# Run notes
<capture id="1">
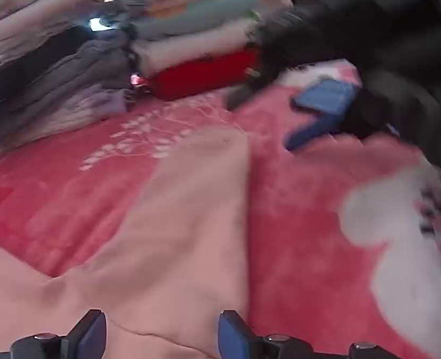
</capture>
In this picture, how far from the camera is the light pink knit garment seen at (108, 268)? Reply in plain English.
Somewhere near 24.0 cm.
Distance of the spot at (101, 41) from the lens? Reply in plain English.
50.2 cm or so.
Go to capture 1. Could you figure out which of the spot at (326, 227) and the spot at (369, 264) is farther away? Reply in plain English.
The spot at (326, 227), by depth.
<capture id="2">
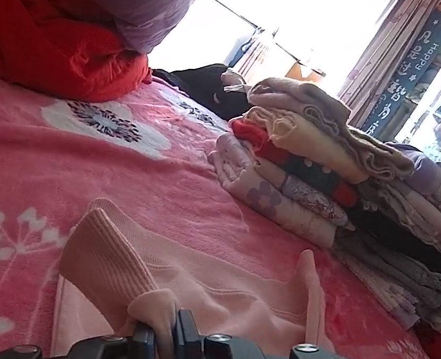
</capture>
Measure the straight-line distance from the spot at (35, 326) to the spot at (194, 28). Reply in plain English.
That's roughly 337.6 cm.
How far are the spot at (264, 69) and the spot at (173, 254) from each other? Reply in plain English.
That's roughly 338.5 cm.
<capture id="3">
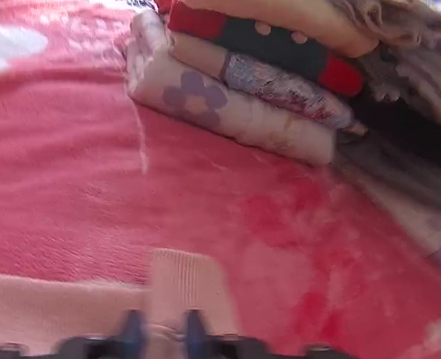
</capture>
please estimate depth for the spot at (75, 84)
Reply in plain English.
31.0 cm, roughly.
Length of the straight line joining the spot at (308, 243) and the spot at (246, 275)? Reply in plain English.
My estimate is 7.4 cm.
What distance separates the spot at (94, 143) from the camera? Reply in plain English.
Close to 25.4 cm.
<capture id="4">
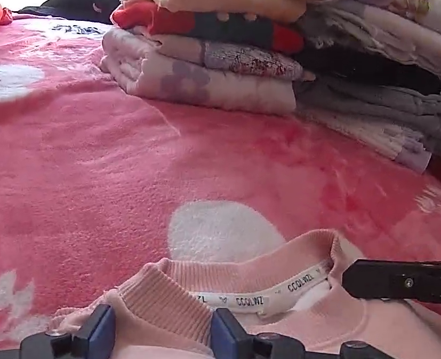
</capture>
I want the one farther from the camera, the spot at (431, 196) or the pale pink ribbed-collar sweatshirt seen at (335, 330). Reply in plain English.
The spot at (431, 196) is the farther one.
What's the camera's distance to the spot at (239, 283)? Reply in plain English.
Somewhere near 16.6 cm.
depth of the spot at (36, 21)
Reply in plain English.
The spot at (36, 21) sits about 69.2 cm away.
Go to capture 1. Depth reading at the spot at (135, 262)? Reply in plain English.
The camera is 24.5 cm from the spot at (135, 262).
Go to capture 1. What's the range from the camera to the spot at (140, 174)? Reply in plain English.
36.6 cm.
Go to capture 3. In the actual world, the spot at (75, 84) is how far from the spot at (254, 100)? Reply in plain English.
It's about 15.3 cm.
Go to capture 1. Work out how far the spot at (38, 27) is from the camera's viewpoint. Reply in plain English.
I'd estimate 45.9 cm.
